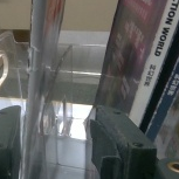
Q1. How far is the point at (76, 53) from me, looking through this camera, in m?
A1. 0.338 metres

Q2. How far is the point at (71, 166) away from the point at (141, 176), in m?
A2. 0.261 metres

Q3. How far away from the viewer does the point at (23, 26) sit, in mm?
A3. 1571 millimetres

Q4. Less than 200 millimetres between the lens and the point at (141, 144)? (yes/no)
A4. yes

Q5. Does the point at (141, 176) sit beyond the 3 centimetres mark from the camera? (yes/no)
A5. yes

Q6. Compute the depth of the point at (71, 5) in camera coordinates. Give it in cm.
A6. 146.4 centimetres

